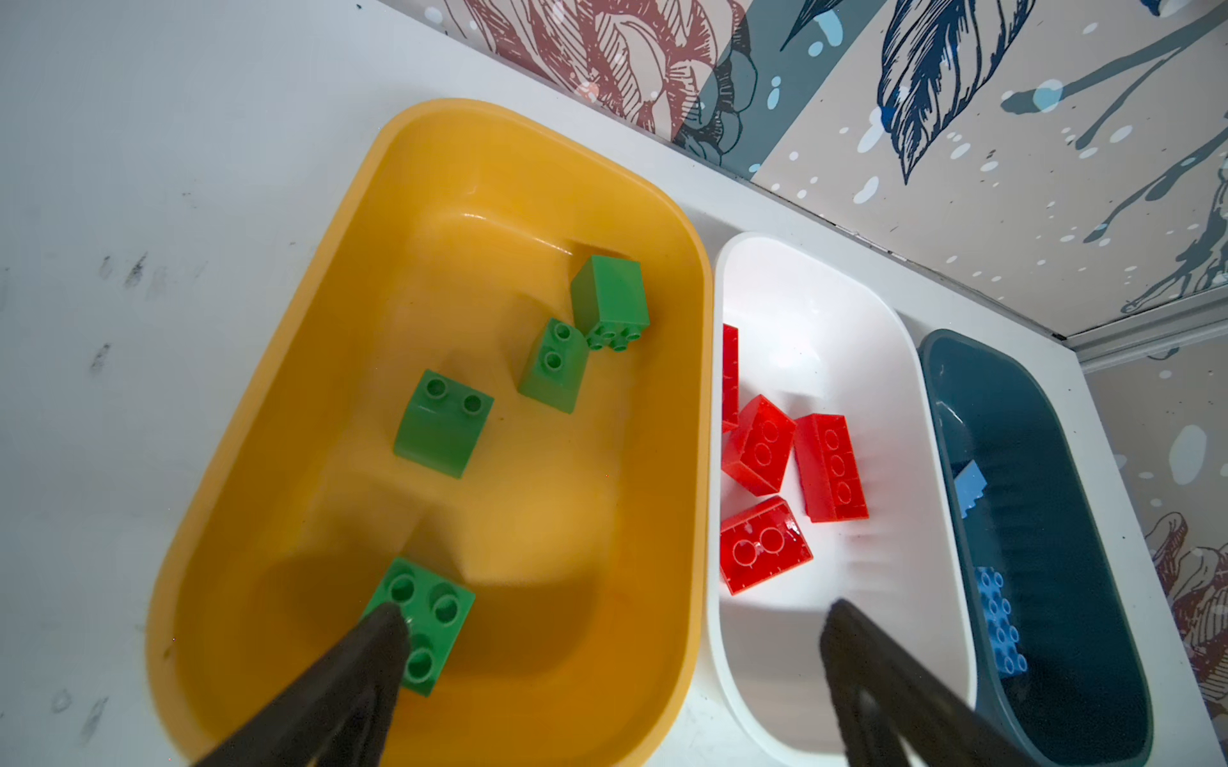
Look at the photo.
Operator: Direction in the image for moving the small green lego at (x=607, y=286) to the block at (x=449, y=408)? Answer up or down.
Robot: down
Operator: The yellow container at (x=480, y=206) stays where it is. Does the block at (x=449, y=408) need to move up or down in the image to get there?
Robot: up
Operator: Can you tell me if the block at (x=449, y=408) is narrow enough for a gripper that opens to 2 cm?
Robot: no
